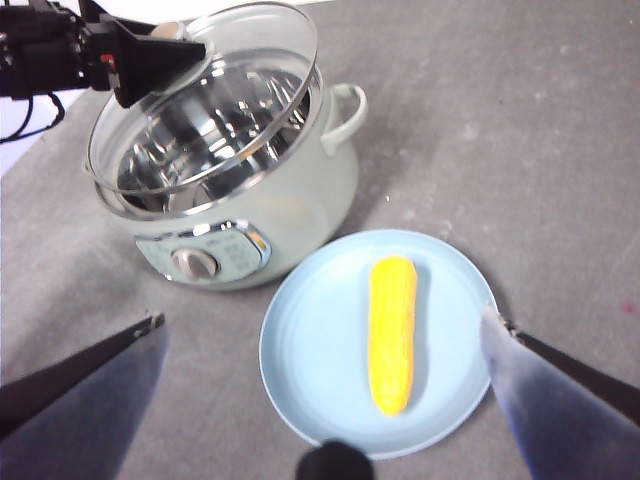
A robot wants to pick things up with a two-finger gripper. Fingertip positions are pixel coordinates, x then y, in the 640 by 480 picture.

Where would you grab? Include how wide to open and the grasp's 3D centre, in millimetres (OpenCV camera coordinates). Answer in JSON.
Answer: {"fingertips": [[363, 339], [430, 336]], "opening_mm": 55, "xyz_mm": [57, 83, 375]}

